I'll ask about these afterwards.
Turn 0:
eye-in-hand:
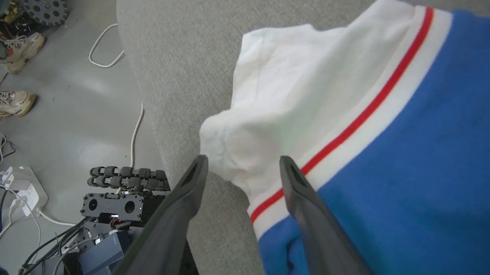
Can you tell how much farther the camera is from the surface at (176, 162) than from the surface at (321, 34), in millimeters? Roughly 57 mm
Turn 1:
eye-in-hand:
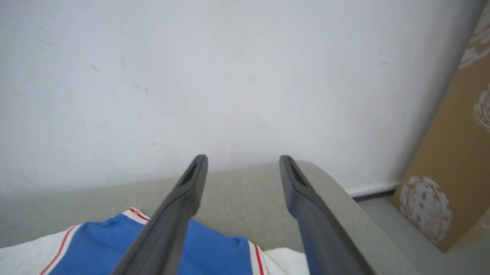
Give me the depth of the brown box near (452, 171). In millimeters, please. Roughly 575 mm
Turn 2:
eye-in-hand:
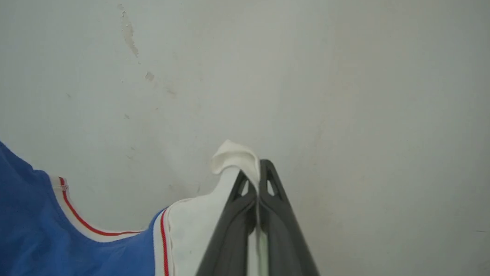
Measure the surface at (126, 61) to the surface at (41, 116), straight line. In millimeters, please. Roughly 263 mm
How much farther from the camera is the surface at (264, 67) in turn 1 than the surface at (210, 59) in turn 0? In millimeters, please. 295 mm
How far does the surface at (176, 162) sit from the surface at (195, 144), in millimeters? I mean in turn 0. Roughly 27 mm
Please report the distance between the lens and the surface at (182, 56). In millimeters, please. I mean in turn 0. Roughly 209 mm
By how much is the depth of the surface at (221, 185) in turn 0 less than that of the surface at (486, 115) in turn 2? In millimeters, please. 193 mm
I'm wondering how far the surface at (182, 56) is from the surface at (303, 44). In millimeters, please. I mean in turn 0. Roughly 140 mm
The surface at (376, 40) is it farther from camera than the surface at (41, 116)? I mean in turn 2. No
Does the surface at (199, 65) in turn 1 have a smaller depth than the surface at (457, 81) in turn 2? No
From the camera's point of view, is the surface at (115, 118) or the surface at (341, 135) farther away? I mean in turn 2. The surface at (115, 118)
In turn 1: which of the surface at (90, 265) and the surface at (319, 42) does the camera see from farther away The surface at (319, 42)
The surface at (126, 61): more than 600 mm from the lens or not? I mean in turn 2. No
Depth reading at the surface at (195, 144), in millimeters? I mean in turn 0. Roughly 175 mm
